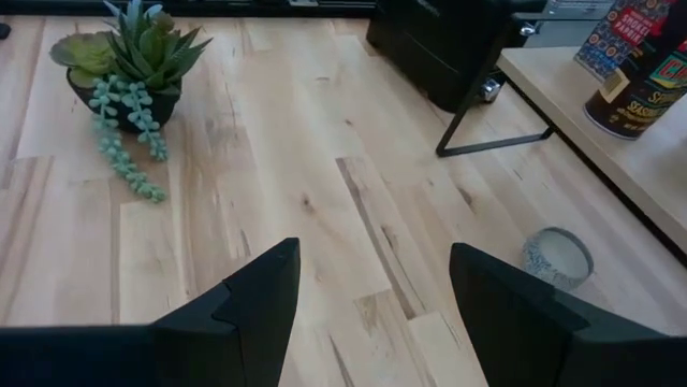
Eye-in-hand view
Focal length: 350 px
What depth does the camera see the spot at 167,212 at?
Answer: 326 mm from the camera.
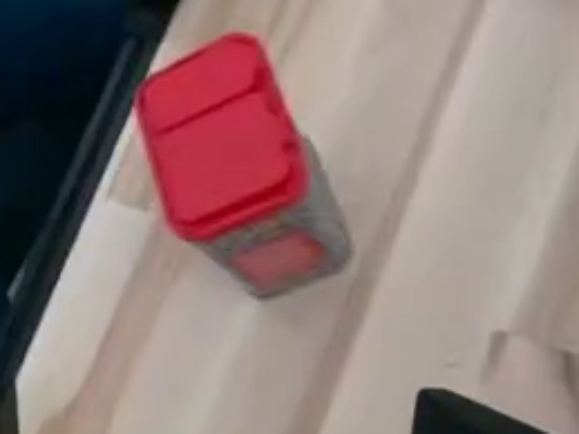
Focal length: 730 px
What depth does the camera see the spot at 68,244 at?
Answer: 333 mm from the camera.
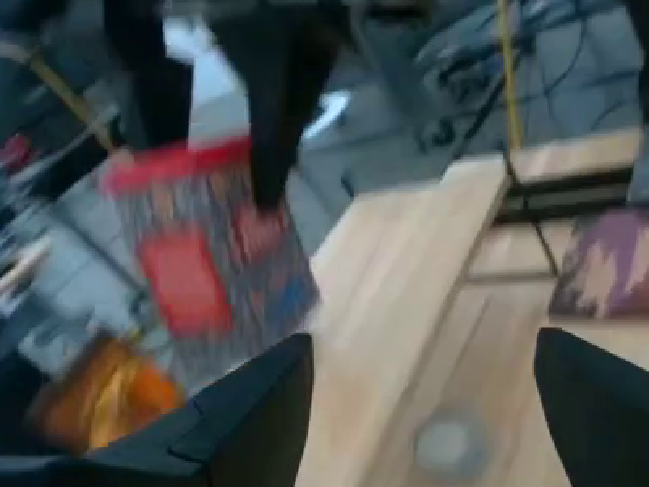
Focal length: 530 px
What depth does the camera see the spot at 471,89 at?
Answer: 3061 mm from the camera.
